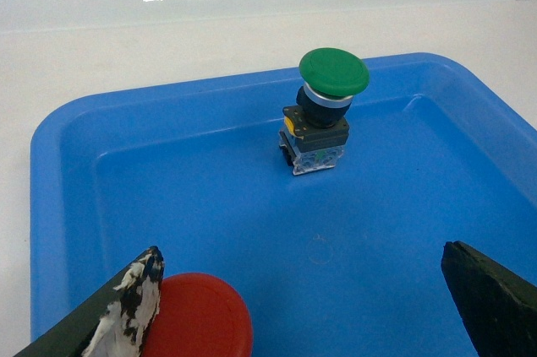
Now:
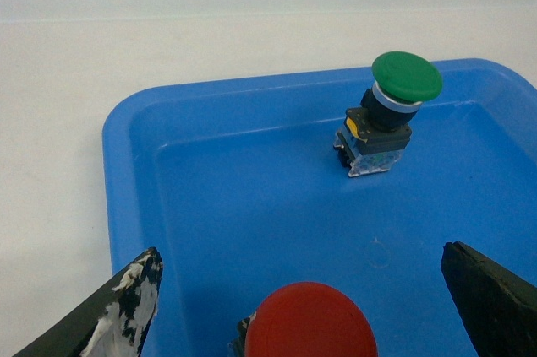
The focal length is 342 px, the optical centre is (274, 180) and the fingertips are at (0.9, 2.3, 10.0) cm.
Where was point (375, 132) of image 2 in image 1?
[312, 129]
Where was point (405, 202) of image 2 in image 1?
[350, 198]
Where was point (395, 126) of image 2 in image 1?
[330, 121]
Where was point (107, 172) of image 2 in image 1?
[33, 186]
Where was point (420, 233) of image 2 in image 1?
[364, 227]
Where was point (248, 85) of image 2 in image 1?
[189, 89]
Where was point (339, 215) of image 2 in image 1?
[282, 214]
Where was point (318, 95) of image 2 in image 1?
[262, 96]
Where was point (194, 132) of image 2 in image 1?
[135, 139]
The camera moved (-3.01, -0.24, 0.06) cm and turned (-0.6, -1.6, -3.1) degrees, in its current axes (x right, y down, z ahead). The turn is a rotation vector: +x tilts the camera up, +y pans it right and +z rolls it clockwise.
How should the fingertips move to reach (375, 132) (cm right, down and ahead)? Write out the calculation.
Match in image 1: (312, 129)
Lens distortion: small
Without the rotation = (312, 129) rotated by (0.6, 1.6, 3.1) degrees = (325, 128)
Parallax in x = 325 - 375 = -50 px
Pixels from centre = 325 - 274 = 51 px
Depth = (focal length · move right - pixels from centre · move ahead) / parallax = (342 · (-3.01) - 51 · 0.06) / (-50) = (-1029.42 - 3.06) / (-50) = -1032.48 / (-50) = 20.6 cm
Right of the camera = (x - centre x) · depth / focal length = (375 - 274) · 20.6 / 342 = 6.1 cm
Down from the camera = (y - centre y) · depth / focal length = (132 - 180) · 20.6 / 342 = -2.9 cm
From the fingertips = (right, down, depth) - fingertips = (6.1, -2.9, 20.6) - (0.9, 2.3, 10.0) = (5.2, -5.2, 10.6) cm
If I closed now, would that point be between the fingertips? no
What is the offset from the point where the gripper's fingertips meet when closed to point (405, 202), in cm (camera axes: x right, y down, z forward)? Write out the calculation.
Match in image 1: (350, 198)
Lens distortion: small
Without the rotation = (350, 198) rotated by (0.6, 1.6, 3.1) degrees = (359, 199)
Parallax in x = 359 - 405 = -46 px
Pixels from centre = 359 - 274 = 85 px
Depth = (focal length · move right - pixels from centre · move ahead) / parallax = (342 · (-3.01) - 85 · 0.06) / (-46) = (-1029.42 - 5.1) / (-46) = -1034.52 / (-46) = 22.5 cm
Right of the camera = (x - centre x) · depth / focal length = (405 - 274) · 22.5 / 342 = 8.6 cm
Down from the camera = (y - centre y) · depth / focal length = (202 - 180) · 22.5 / 342 = 1.4 cm
From the fingertips = (right, down, depth) - fingertips = (8.6, 1.4, 22.5) - (0.9, 2.3, 10.0) = (7.7, -0.9, 12.5) cm
If I closed now, would that point be between the fingertips? no
